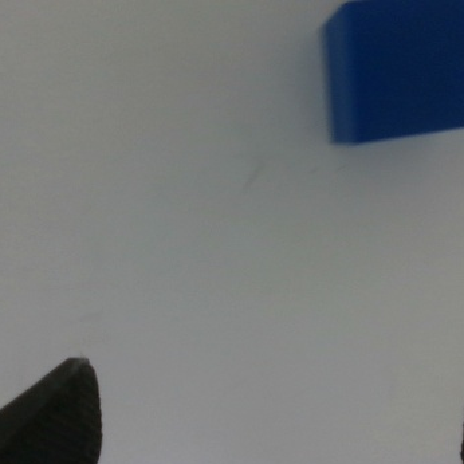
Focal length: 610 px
**Question:** Sideways move to line up with the blue cube located at x=400, y=42, please.
**Answer:** Right by 1.8 in

**Question:** How far forward until the jaws are level with the blue cube located at x=400, y=42?
**Answer:** About 4.9 in

